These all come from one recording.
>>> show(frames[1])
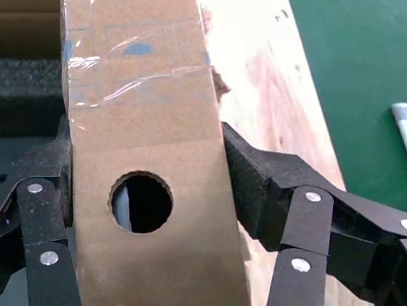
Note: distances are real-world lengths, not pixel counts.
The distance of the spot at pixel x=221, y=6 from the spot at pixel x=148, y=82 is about 1.2 meters.
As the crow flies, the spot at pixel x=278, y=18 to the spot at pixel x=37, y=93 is 1.1 meters.
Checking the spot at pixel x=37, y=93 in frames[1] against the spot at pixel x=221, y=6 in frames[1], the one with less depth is the spot at pixel x=37, y=93 in frames[1].
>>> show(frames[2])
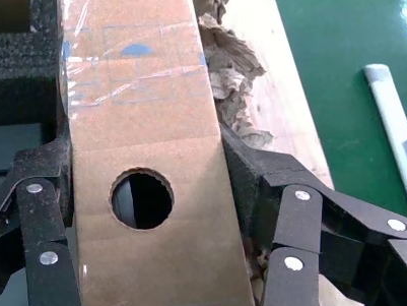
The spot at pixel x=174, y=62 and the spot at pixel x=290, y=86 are 1.0 meters apart.
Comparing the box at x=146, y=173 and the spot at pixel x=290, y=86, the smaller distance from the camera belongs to the box at x=146, y=173.
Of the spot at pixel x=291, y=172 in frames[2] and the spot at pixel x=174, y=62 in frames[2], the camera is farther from the spot at pixel x=174, y=62 in frames[2].
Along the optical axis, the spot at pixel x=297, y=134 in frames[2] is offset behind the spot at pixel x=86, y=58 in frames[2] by 1.0 meters.
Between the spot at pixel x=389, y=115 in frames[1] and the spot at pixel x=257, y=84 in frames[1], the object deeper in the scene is the spot at pixel x=389, y=115 in frames[1].
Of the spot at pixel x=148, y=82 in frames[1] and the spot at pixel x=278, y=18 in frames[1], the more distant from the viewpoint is the spot at pixel x=278, y=18 in frames[1].
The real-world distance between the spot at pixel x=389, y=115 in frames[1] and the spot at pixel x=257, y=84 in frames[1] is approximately 0.5 meters.
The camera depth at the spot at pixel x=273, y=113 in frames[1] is 1.2 meters.
